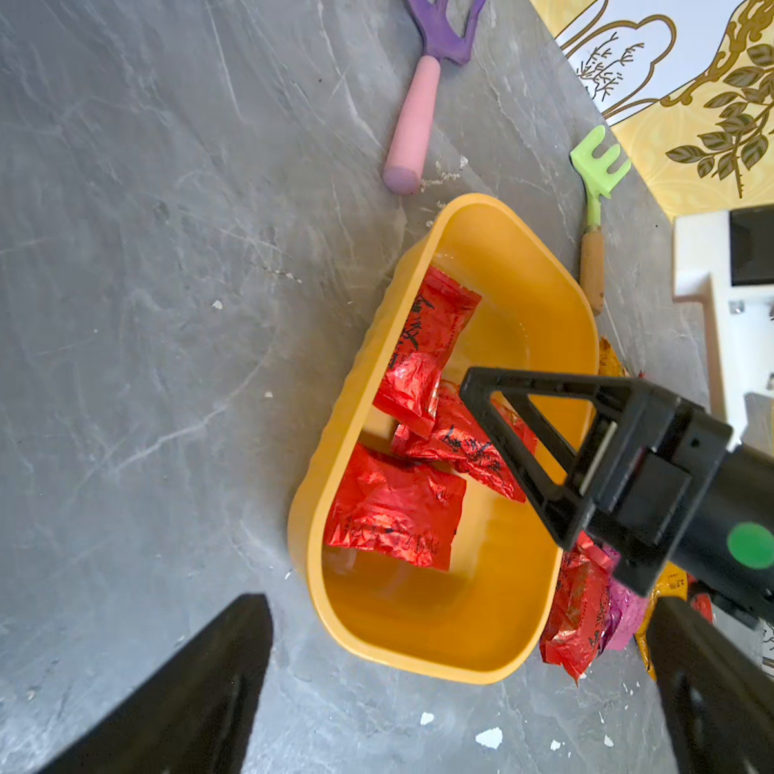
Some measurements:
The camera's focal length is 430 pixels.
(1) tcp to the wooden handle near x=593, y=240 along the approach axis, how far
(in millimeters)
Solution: 378 millimeters
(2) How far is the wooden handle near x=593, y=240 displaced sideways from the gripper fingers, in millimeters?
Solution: right: 142 millimeters
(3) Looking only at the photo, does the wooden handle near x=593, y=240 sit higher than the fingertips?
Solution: yes
